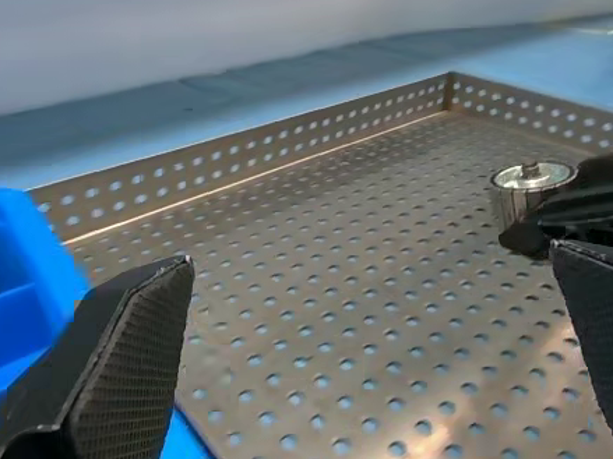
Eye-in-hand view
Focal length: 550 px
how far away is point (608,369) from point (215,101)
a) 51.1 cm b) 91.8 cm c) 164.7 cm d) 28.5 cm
a
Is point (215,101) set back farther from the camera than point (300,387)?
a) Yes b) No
a
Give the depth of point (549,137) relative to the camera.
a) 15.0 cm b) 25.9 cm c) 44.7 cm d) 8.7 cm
c
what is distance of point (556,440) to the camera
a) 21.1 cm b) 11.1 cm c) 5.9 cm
a
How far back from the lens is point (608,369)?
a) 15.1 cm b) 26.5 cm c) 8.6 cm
c
